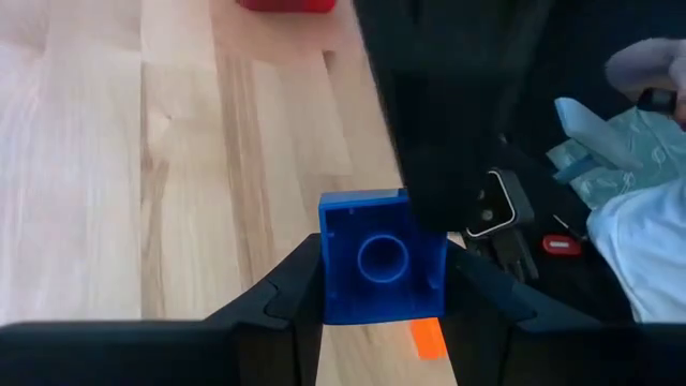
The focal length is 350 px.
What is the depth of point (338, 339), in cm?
20.0
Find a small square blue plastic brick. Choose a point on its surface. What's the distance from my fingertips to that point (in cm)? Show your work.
Where the fingertips would meet: at (378, 257), depth ≈ 11.0 cm
Small square blue plastic brick: at (383, 257), depth ≈ 8.9 cm
Forward = object depth − fingertip depth = 8.9 − 11.0 = -2.1 cm
Right of the fingertips ≈ -0.1 cm
Down from the fingertips ≈ -0.3 cm
Straight-line distance = √(forward² + right² + down²) = √((-2.1)² + (-0.1)² + (-0.3)²) = 2.1 cm
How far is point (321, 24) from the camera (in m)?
0.33
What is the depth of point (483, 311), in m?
0.07
